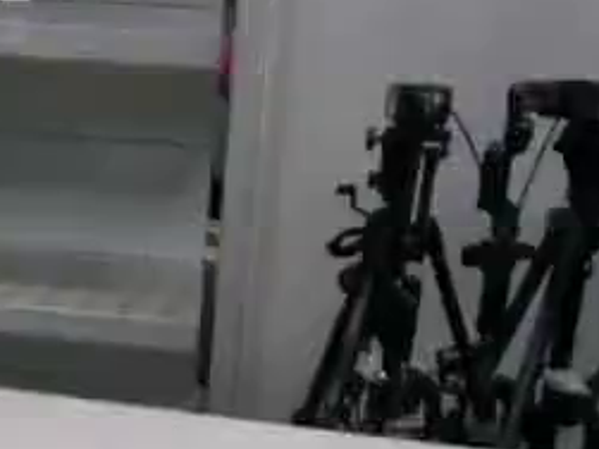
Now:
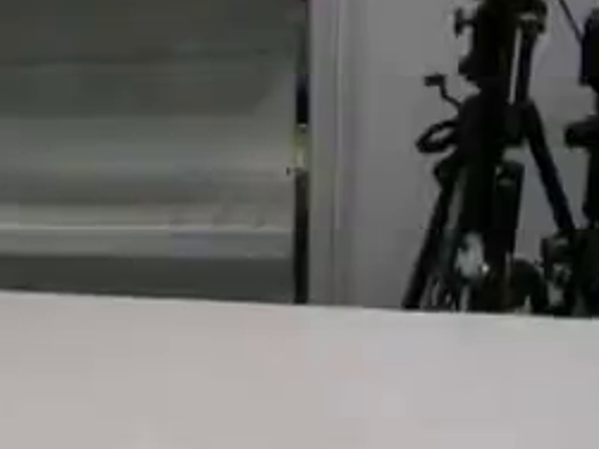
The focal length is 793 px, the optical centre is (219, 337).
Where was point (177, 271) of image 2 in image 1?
[84, 349]
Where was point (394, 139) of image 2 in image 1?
[306, 240]
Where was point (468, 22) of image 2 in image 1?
[379, 140]
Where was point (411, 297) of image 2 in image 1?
[314, 393]
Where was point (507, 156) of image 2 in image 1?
[407, 270]
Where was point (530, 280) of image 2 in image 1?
[425, 388]
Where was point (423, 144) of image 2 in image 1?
[334, 247]
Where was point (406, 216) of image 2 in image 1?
[313, 313]
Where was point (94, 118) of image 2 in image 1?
[13, 190]
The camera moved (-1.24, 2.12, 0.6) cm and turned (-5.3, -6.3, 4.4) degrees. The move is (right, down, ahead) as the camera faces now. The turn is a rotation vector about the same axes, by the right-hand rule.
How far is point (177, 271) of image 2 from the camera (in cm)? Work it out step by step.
Match in image 1: (84, 349)
Lens distortion: small
Without the rotation = (84, 349) rotated by (5.3, 6.3, -4.4) degrees = (171, 283)
Shift in y = 283 - 271 = 12 px
Pixels from centre = 283 - 337 = -54 px
Depth = (focal length · move down - pixels from centre · move ahead) / shift = (793 · 2.12 - (-54) · 0.6) / 12 = (1681.16 - (-32.4)) / 12 = 1713.56 / 12 = 142.8 cm
